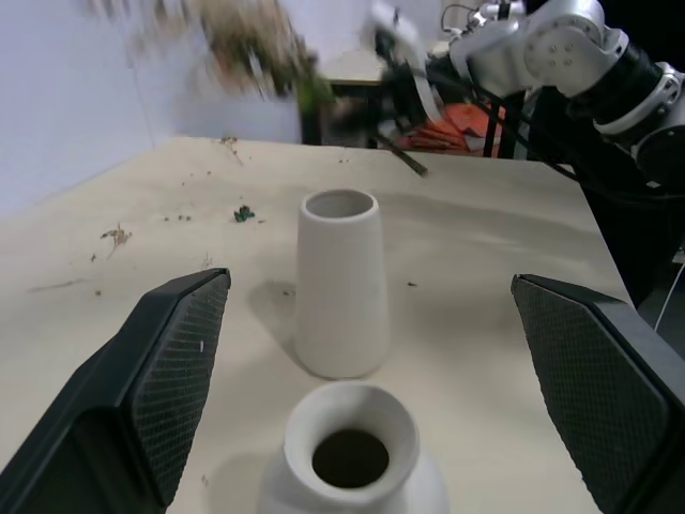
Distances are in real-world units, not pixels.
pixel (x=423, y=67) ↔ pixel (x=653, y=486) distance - 14.5 in
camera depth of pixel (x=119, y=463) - 2.4 in
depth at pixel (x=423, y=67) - 14.5 in
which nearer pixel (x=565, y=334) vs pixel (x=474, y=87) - pixel (x=565, y=334)
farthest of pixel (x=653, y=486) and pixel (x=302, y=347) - pixel (x=302, y=347)
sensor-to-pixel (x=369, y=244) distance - 11.4 in
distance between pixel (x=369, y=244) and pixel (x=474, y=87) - 7.7 in
